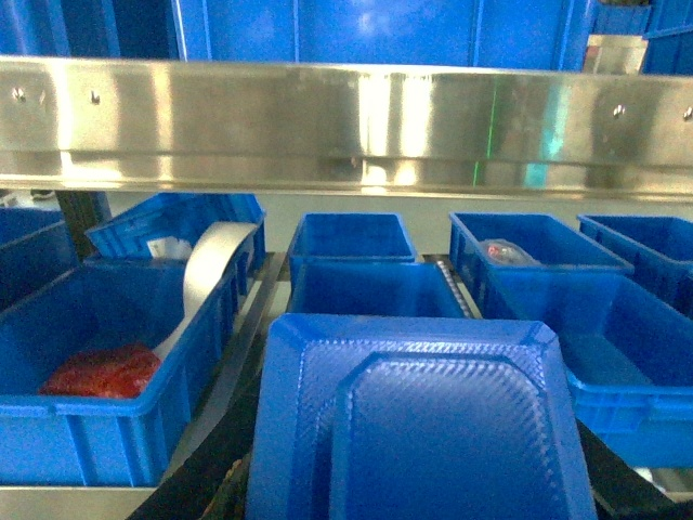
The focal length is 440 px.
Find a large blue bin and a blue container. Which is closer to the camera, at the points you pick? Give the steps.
Large blue bin: at (566, 248), depth: about 132.3 cm
Blue container: at (61, 441), depth: about 56.5 cm
Compare the depths: 56.5 < 132.3
Closer: blue container
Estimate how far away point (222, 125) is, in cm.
32.5
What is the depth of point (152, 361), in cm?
87.4
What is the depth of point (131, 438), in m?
0.569
